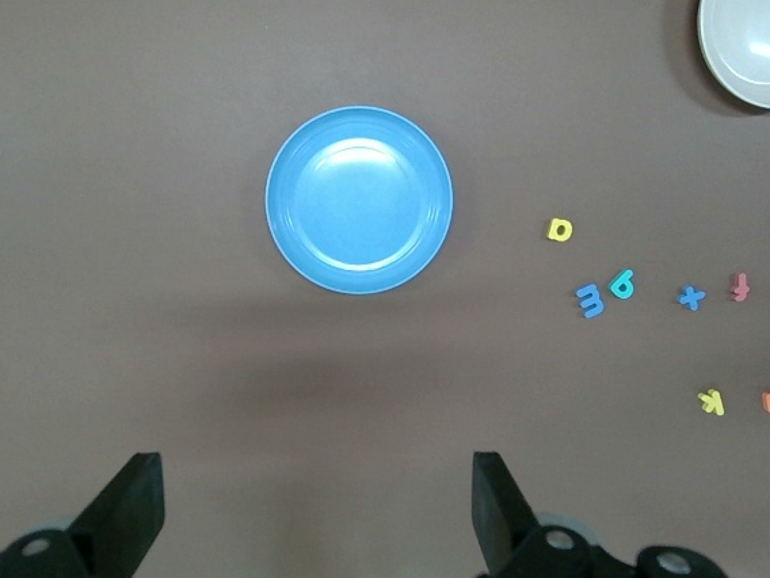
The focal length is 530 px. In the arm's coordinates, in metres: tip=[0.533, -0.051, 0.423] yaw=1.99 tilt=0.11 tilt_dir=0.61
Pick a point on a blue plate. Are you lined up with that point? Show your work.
Blue plate: at (358, 198)
Spot straight below the gripper: (335, 249)
Offset right in the image ≈ 0.025 m
Offset up in the image ≈ 0.054 m
Image right, in the arm's axes = (cos(yaw), sin(yaw)) = (cos(1.99), sin(1.99)) = (-0.407, 0.913)
Image up, in the arm's axes = (-sin(yaw), cos(yaw)) = (-0.913, -0.407)
Move = offset right × image right + offset up × image up = 0.025 × (-0.407, 0.913) + 0.054 × (-0.913, -0.407) = (-0.059, 0.001) m
Goal = tip + move = (0.533, -0.051) + (-0.059, 0.001) = (0.474, -0.050) m
Length of the move = √((-0.059)² + 0.001²) = 0.059 m
Lined up (within 0.02 m)? 0.059 ≥ 0.02, so no
